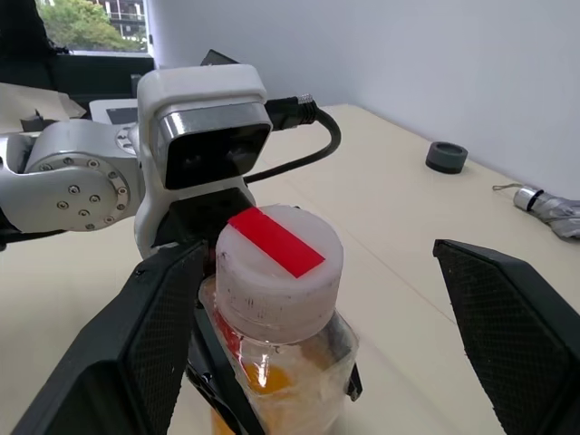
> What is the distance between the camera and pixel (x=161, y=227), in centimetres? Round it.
17
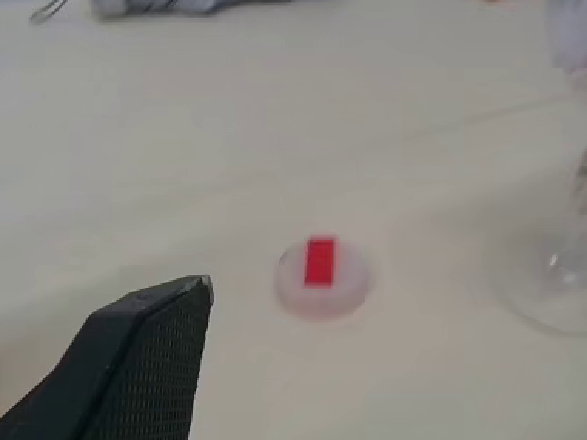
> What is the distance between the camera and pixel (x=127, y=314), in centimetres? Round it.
8
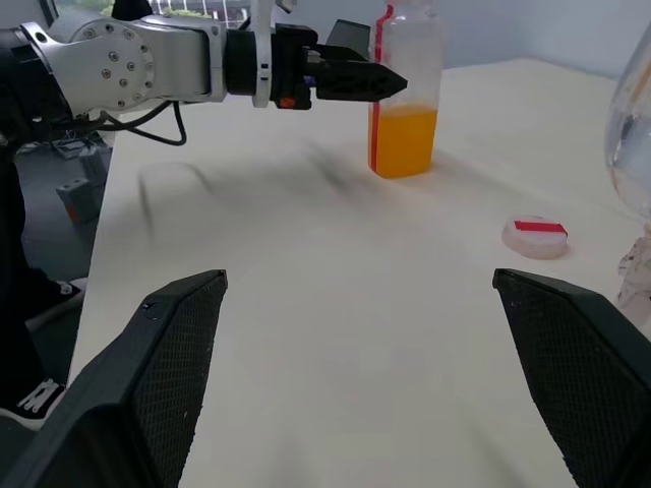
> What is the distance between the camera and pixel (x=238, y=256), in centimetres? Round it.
28
